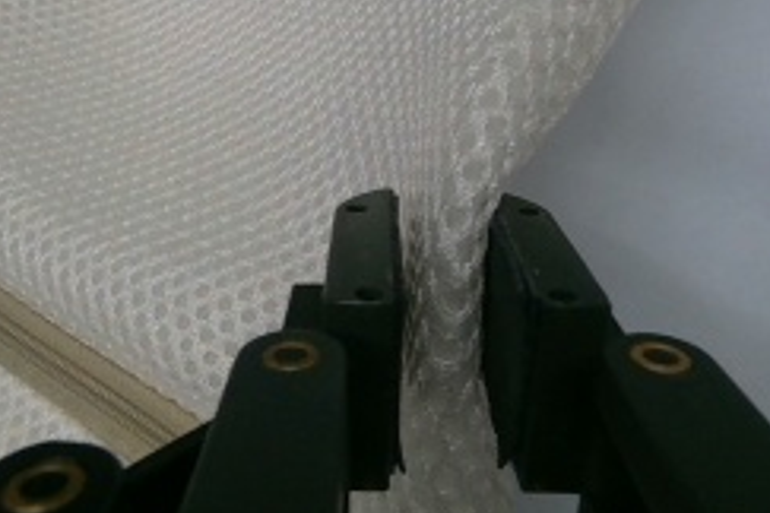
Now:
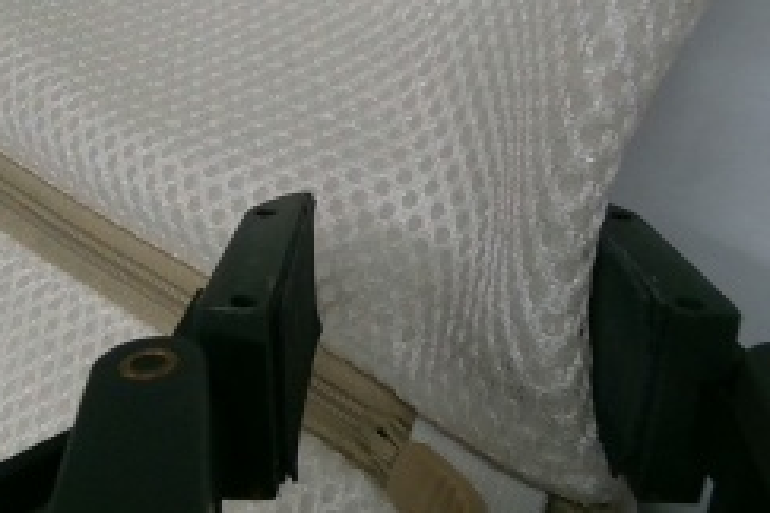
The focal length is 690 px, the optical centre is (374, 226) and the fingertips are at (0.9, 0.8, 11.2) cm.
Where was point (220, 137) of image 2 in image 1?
[148, 245]
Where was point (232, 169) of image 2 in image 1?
[156, 276]
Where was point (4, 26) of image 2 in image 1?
out of view
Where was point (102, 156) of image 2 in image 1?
[41, 260]
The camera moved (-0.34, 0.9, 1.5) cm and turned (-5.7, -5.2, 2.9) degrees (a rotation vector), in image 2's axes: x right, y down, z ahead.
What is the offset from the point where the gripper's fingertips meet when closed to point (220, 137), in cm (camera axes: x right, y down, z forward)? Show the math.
In image 1: (148, 245)
Lens distortion: small
With the camera's turn undone = (148, 245) rotated by (5.7, 5.2, -2.9) degrees = (215, 186)
Parallax in y = 186 - 137 = 49 px
Pixels from centre = 186 - 226 = -40 px
Depth = (focal length * move down - pixels from centre * move ahead) / parallax = (690 * 0.9 - (-40) * 1.5) / 49 = (621 - (-60)) / 49 = 681 / 49 = 13.9 cm
Right of the camera = (x - centre x) * depth / focal length = (220 - 374) * 13.9 / 690 = -3.1 cm
Down from the camera = (y - centre y) * depth / focal length = (137 - 226) * 13.9 / 690 = -1.8 cm
From the fingertips = (right, down, depth) - fingertips = (-3.1, -1.8, 13.9) - (0.9, 0.8, 11.2) = (-4.0, -2.6, 2.7) cm
If I closed now, would that point be between the fingertips? no
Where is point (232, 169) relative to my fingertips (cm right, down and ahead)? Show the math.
In image 1: (156, 276)
Lens distortion: small
With the camera's turn undone = (156, 276) rotated by (5.7, 5.2, -2.9) degrees = (225, 216)
Parallax in y = 216 - 169 = 47 px
Pixels from centre = 216 - 226 = -10 px
Depth = (focal length * move down - pixels from centre * move ahead) / parallax = (690 * 0.9 - (-10) * 1.5) / 47 = (621 - (-15)) / 47 = 636 / 47 = 13.5 cm
Right of the camera = (x - centre x) * depth / focal length = (232 - 374) * 13.5 / 690 = -2.8 cm
Down from the camera = (y - centre y) * depth / focal length = (169 - 226) * 13.5 / 690 = -1.1 cm
From the fingertips = (right, down, depth) - fingertips = (-2.8, -1.1, 13.5) - (0.9, 0.8, 11.2) = (-3.7, -1.9, 2.3) cm
If I closed now, would that point be between the fingertips? no
